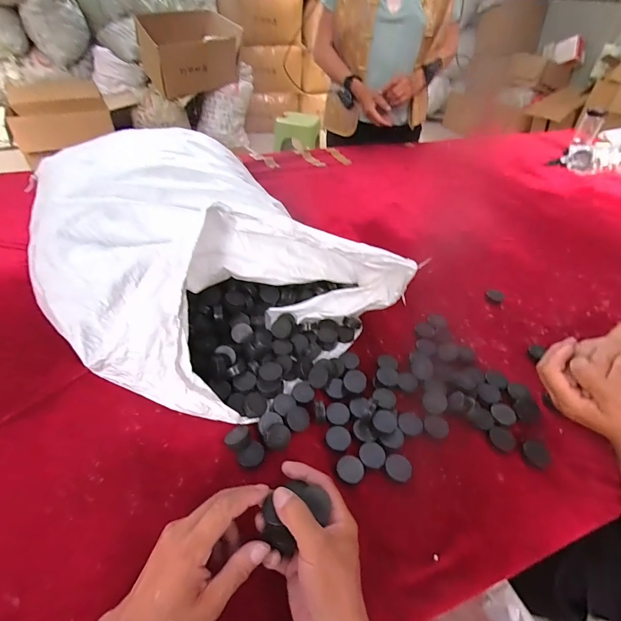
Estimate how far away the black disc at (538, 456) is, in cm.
44.7
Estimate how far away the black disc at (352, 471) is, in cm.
42.3
